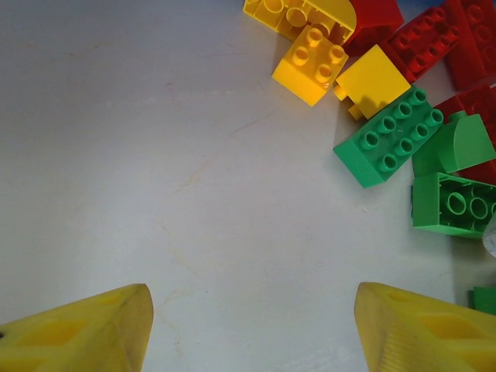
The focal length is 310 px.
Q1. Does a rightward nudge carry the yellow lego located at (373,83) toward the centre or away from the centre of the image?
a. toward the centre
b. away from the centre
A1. b. away from the centre

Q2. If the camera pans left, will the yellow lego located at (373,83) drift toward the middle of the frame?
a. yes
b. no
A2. b. no

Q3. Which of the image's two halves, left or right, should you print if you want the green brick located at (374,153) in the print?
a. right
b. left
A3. a. right

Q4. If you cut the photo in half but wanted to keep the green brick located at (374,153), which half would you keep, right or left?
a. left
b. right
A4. b. right

